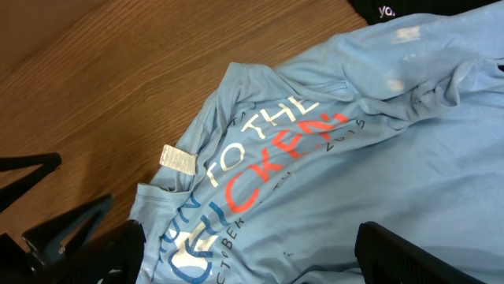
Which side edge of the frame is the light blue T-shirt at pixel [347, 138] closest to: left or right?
right

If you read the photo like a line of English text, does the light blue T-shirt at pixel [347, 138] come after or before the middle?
after

